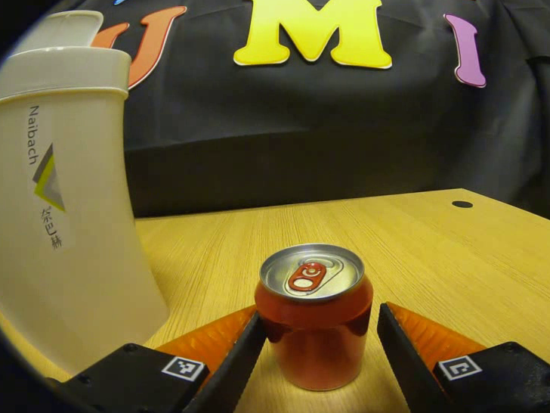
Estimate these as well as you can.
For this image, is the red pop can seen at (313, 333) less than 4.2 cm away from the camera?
No.
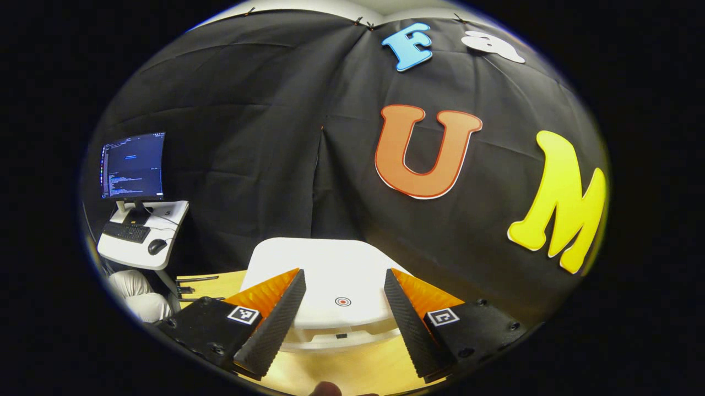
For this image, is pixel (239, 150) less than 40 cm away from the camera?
No.
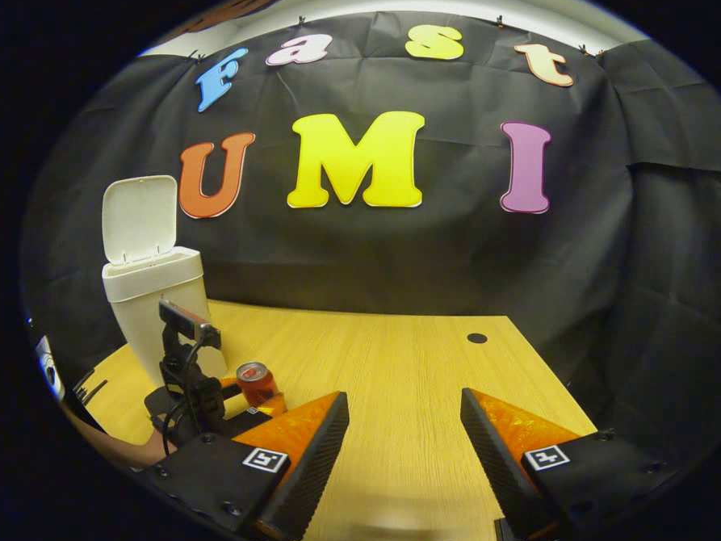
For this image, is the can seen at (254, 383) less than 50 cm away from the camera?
Yes.
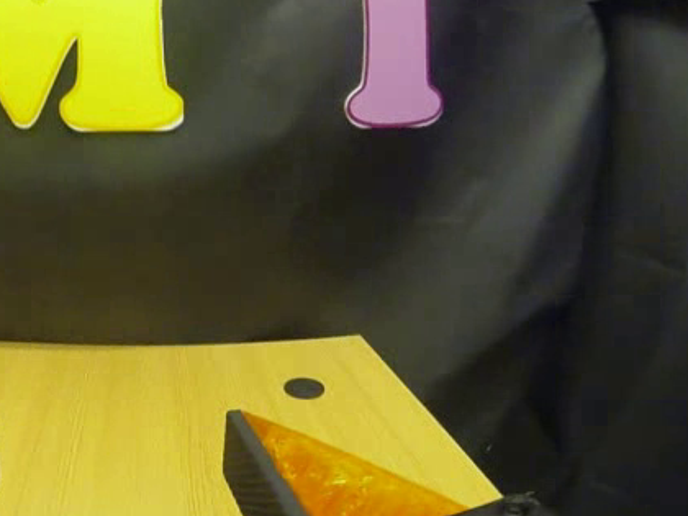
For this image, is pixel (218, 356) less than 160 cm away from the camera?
Yes.
